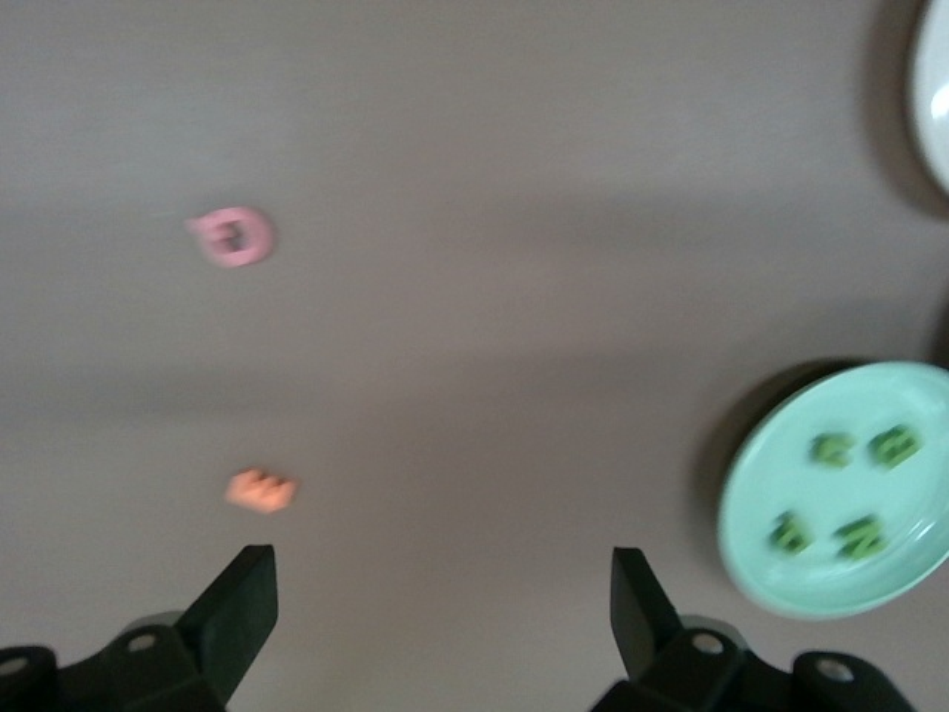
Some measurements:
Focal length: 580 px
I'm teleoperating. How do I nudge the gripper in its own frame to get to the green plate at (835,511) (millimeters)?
right by 278 mm, down by 73 mm, forward by 260 mm
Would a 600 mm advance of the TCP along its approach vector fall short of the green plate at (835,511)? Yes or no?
no
